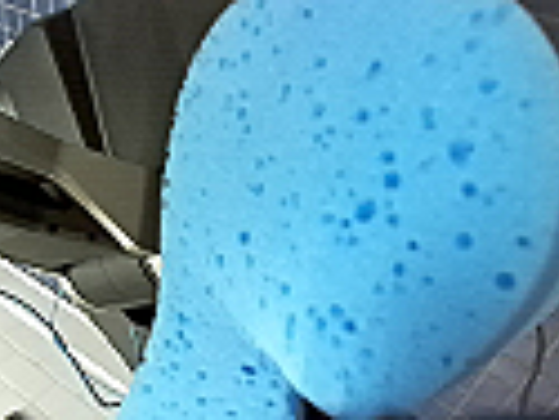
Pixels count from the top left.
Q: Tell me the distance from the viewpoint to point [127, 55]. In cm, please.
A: It's roughly 45.3cm from the lens.
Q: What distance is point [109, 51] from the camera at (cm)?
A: It's 46.7cm away.
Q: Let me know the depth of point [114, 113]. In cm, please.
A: Approximately 49.0cm.
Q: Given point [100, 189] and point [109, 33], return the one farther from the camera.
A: Point [109, 33] sits farther back.
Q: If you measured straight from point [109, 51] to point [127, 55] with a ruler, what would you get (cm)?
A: 3.3cm or so.
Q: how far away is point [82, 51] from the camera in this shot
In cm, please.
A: The camera is 49.1cm from point [82, 51].
